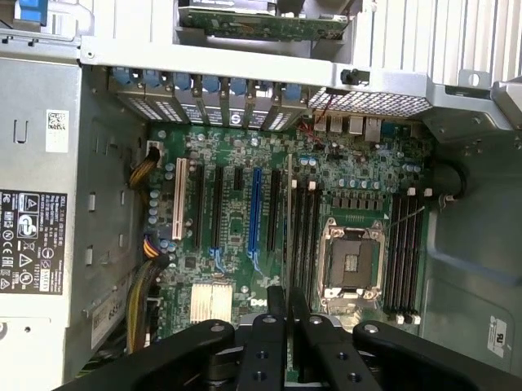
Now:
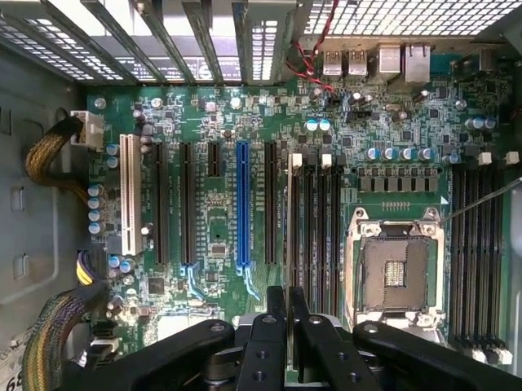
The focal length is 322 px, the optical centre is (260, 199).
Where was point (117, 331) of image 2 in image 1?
[160, 292]
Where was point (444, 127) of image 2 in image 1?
[389, 168]
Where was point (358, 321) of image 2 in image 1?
[325, 294]
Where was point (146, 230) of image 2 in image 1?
[189, 224]
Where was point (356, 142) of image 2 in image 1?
[331, 174]
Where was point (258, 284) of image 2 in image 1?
[260, 265]
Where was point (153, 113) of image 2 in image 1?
[198, 144]
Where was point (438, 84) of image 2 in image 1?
[387, 140]
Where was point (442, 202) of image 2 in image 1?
[384, 217]
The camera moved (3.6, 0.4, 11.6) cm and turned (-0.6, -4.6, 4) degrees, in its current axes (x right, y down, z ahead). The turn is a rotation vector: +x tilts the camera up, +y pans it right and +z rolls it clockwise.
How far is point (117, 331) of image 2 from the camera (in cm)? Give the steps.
Same point in image 1: (160, 292)
Lens distortion: small
Without the rotation = (160, 292) rotated by (0.6, 4.6, -4) degrees = (194, 292)
Parallax in x = 194 - 117 = 77 px
Pixels from centre = 194 - 260 = -66 px
Depth = (focal length * move right - pixels from centre * move ahead) / parallax = (322 * 3.6 - (-66) * 11.6) / 77 = (1159.2 - (-765.6)) / 77 = 1924.8 / 77 = 25.0 cm
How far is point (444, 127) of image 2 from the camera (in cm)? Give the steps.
Same point in image 1: (389, 168)
Lens distortion: small
Without the rotation = (389, 168) rotated by (0.6, 4.6, -4) degrees = (417, 153)
Parallax in x = 417 - 444 = -27 px
Pixels from centre = 417 - 260 = 157 px
Depth = (focal length * move right - pixels from centre * move ahead) / parallax = (322 * 3.6 - 157 * 11.6) / (-27) = (1159.2 - 1821.2) / (-27) = -662 / (-27) = 24.5 cm
